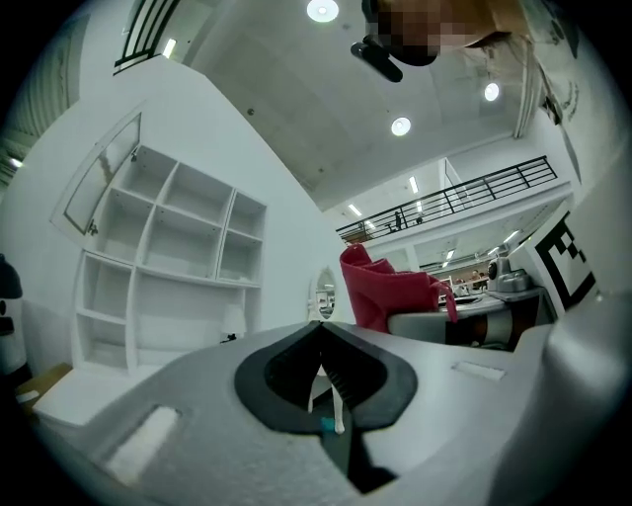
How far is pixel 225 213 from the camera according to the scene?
0.805 metres

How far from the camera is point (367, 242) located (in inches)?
173.68

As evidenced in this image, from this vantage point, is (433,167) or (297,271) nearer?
(297,271)

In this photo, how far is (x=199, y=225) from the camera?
71.3 centimetres

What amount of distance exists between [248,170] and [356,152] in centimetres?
412.9

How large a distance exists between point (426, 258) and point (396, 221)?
175.3 centimetres

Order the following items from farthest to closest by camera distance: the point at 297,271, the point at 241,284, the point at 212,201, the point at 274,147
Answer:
the point at 274,147 → the point at 297,271 → the point at 212,201 → the point at 241,284

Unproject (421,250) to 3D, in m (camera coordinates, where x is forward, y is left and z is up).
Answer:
(3.835, -2.976, 0.010)

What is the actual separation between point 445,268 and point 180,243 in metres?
6.968

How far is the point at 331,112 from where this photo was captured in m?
3.116

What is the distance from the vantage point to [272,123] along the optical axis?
126.59 inches

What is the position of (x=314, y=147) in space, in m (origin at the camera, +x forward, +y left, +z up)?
(4.023, 0.123, 3.152)

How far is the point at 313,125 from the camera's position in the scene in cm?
341.5

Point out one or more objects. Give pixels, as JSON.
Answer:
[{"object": "cloth", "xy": [391, 295]}]

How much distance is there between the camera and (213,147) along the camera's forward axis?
39.18 inches

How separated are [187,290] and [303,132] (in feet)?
15.185

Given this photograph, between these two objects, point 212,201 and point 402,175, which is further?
point 402,175

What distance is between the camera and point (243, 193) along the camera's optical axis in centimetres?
92.0
